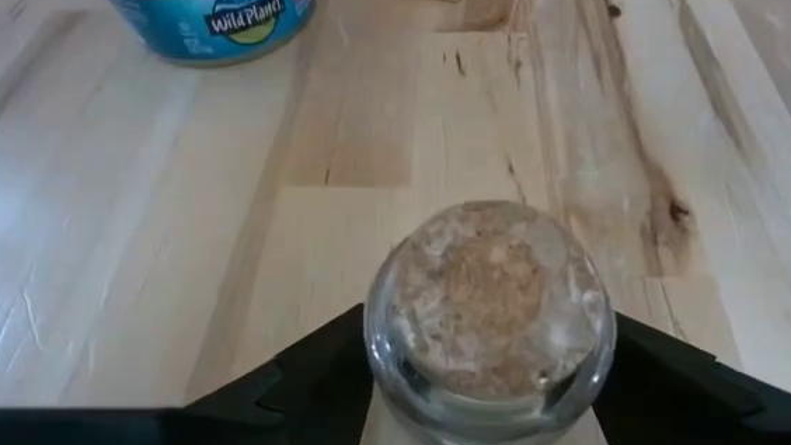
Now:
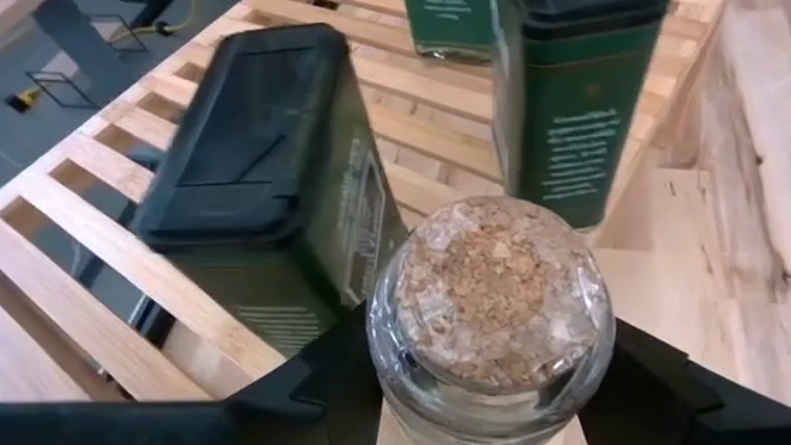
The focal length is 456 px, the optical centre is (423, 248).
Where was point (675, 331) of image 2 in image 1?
hidden
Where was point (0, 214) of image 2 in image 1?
out of view
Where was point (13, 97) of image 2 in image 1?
out of view
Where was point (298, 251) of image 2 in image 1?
moved
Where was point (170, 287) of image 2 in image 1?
out of view
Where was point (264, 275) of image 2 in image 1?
moved
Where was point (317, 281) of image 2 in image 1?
moved
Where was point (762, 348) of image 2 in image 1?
hidden
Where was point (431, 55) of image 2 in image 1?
out of view
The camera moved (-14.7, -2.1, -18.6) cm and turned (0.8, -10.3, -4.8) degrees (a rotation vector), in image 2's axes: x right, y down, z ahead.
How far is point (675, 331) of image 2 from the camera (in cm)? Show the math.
In image 1: hidden, so can't triangulate
Depth by eye ≈ 30.3 cm
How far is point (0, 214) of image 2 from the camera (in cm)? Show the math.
In image 1: out of view, so can't triangulate
Depth by eye ≈ 20.8 cm
